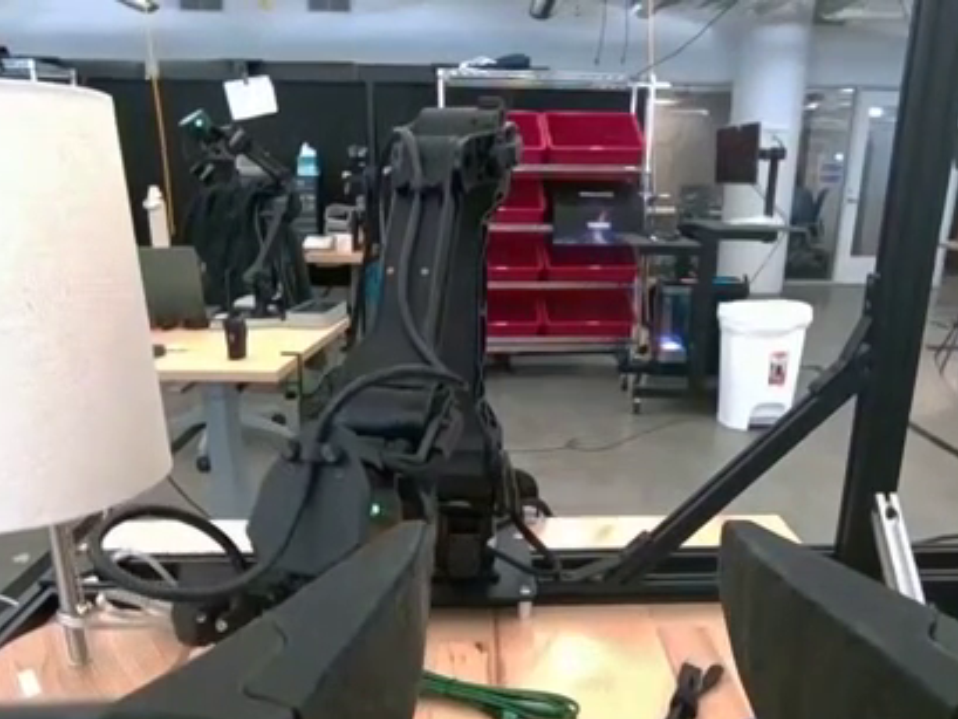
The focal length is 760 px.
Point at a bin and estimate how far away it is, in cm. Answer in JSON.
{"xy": [764, 324], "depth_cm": 351.5}
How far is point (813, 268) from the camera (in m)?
4.85
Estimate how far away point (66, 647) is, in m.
0.56
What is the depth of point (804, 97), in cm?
467.6
